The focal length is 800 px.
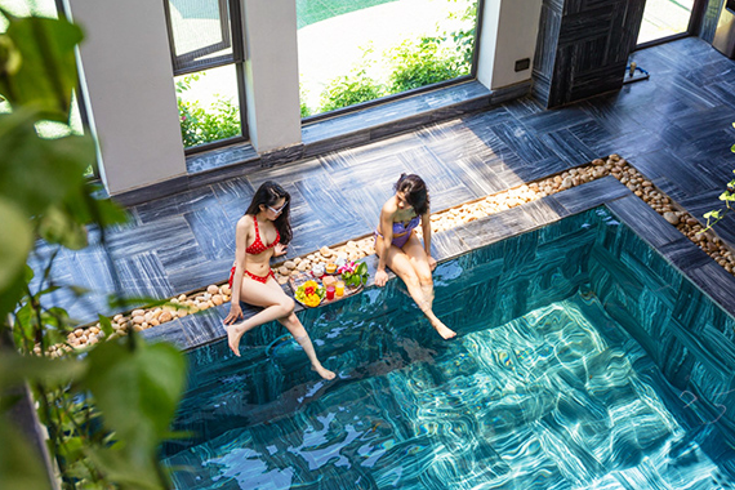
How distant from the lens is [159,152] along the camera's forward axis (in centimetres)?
584

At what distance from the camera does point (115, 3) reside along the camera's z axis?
16.4ft

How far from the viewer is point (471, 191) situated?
6182mm

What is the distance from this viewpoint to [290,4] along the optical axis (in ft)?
18.3

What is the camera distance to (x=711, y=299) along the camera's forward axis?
5371mm

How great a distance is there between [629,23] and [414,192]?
312cm

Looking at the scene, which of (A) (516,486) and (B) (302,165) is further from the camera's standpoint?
(B) (302,165)

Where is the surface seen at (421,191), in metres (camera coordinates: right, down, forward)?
(0.34, -0.34, 5.15)

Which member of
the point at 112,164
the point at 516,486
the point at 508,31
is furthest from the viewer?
the point at 508,31

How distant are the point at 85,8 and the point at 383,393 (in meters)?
3.08

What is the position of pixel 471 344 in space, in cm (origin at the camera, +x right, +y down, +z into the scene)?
(72, 69, 553)

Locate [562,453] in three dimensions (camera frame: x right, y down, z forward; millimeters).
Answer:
(1202, 1281, 4944)

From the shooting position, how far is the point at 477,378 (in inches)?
210

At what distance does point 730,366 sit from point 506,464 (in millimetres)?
1672

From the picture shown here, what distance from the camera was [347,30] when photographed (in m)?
6.42

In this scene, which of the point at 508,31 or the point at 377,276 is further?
the point at 508,31

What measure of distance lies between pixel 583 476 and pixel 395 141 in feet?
10.3

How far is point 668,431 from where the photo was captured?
16.6 ft

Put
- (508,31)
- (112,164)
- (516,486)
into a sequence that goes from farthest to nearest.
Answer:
(508,31), (112,164), (516,486)

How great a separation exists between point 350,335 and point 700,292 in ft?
7.87

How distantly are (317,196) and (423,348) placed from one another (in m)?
1.46

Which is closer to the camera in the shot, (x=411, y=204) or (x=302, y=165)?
(x=411, y=204)

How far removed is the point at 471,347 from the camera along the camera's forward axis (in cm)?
551
